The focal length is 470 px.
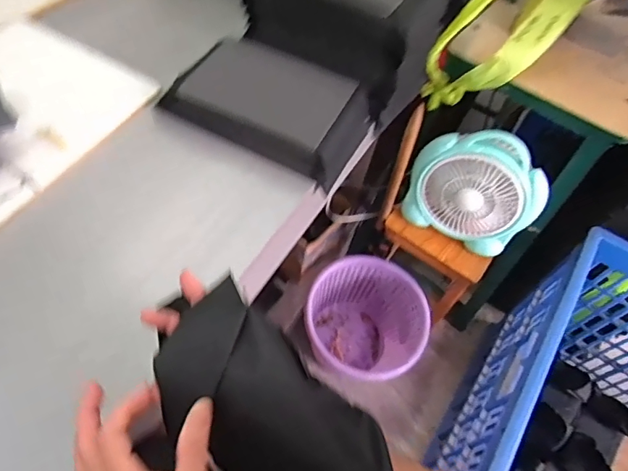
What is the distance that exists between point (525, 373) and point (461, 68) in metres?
0.555

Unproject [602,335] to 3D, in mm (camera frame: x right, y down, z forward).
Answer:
(676, 235, 1157)

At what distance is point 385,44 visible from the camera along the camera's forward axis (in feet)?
2.064

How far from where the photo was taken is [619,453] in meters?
1.174

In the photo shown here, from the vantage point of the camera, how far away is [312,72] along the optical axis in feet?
2.290

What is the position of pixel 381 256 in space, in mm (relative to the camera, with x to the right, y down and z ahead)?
(156, 49, 1112)

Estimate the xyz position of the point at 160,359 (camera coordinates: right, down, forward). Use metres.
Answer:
(-0.120, 0.097, 0.354)

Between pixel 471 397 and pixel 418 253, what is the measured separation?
373mm

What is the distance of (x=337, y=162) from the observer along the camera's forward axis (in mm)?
674

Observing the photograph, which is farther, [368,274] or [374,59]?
[368,274]

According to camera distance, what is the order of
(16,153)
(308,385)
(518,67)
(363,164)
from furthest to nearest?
(363,164) > (518,67) > (16,153) > (308,385)

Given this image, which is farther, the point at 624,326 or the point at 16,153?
the point at 624,326

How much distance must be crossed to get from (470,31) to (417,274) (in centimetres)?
67.3

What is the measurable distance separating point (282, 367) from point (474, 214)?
666 millimetres

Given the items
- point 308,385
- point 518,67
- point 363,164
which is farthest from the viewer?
point 363,164

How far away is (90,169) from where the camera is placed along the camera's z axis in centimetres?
61.6

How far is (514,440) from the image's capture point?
2.424 ft

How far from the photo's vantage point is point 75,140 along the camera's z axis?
61.9 centimetres

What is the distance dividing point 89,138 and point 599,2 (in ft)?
3.034

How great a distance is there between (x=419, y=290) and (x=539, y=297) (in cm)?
27.9

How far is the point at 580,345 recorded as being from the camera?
1.225 meters

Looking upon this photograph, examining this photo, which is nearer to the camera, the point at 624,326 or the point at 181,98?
the point at 181,98

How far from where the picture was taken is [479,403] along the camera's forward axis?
104.8 cm
